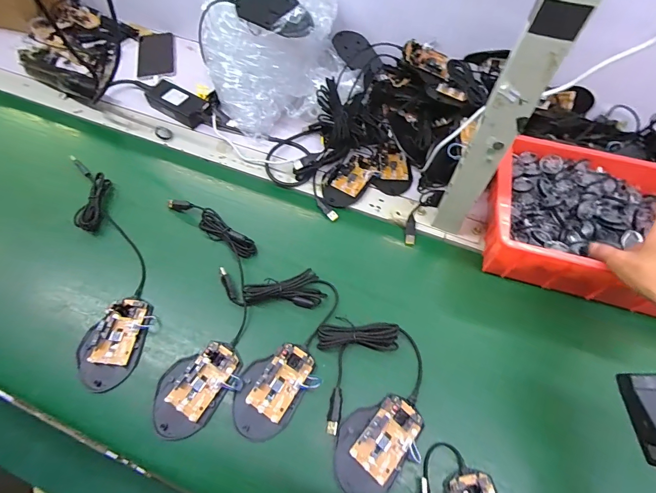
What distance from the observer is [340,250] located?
0.492 metres

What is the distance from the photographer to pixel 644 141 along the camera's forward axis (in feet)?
1.810

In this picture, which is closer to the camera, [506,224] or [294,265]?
[506,224]

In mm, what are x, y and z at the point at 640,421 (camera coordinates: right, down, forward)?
(254, 142, 277)

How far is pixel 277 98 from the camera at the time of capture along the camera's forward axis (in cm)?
58.1

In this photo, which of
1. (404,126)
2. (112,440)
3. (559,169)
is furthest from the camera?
(404,126)

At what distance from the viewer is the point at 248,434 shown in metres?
0.373

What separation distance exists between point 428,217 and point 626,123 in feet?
1.148

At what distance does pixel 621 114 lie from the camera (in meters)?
0.533

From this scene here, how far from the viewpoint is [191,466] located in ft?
1.195

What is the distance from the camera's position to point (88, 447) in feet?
1.223

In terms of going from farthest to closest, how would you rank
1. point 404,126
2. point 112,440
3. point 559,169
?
point 404,126, point 559,169, point 112,440

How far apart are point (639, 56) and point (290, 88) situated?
0.528 meters

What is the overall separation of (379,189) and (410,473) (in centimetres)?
38.1

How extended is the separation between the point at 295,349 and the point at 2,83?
99.7 cm

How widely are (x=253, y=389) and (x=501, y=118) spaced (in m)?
0.389

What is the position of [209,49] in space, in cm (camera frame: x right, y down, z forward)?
(-18.6, -30.9, 53.3)

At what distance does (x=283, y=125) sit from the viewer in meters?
0.624

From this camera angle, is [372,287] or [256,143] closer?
[372,287]

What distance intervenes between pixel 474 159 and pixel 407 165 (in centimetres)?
19.4

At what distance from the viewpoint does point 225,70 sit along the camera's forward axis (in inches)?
21.20

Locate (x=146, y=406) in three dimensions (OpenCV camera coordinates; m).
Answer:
(-0.208, 0.184, 0.389)

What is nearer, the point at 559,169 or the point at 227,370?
the point at 227,370
